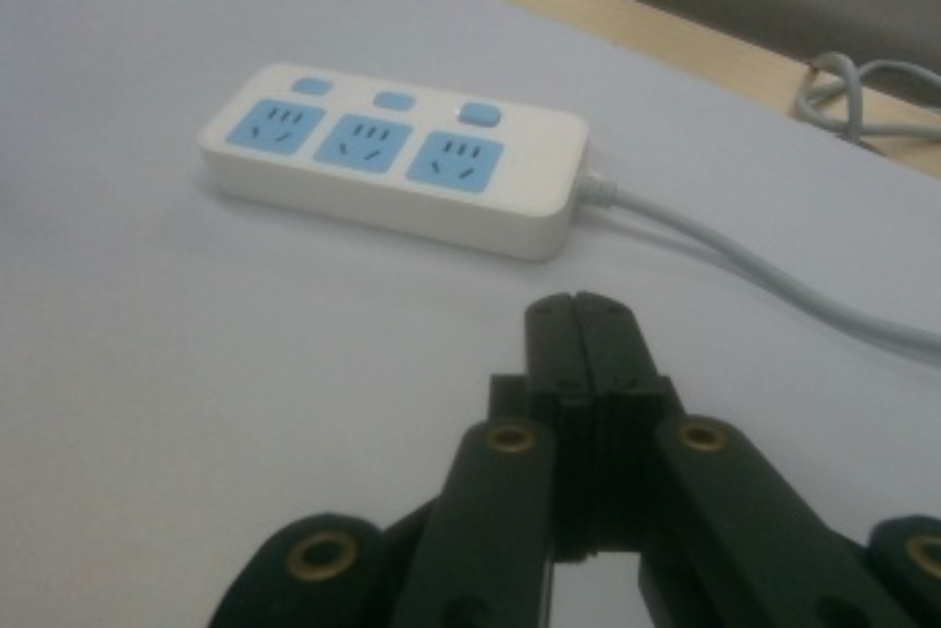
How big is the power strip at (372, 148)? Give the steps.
True span ~ 16.7 cm
Endpoints: (214, 115), (571, 191)
Span in pixels = sqrt((571 - 214)**2 + (191 - 115)**2) = 365 px
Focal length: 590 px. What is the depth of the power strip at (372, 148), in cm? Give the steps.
Distance from the camera = focal length * true span / span in pixels = 590 * 16.7 / 365 = 27.0 cm
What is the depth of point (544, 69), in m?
0.35
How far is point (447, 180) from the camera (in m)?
0.24
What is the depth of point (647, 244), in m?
0.27
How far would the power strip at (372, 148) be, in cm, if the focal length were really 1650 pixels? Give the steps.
Distance from the camera = focal length * true span / span in pixels = 1650 * 16.7 / 365 = 75.5 cm
